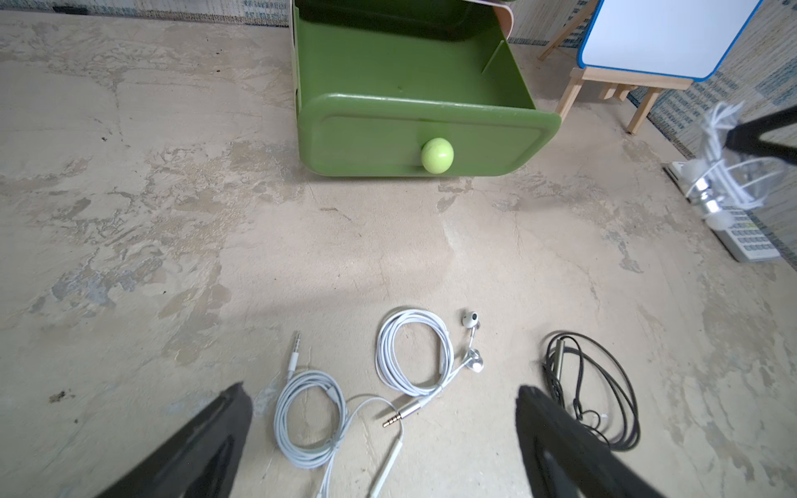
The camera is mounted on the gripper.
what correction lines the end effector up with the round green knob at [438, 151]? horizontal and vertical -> 38mm to the right, 53mm up
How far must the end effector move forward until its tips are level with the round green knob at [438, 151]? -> 140mm
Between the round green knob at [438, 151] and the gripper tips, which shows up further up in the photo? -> the round green knob at [438, 151]
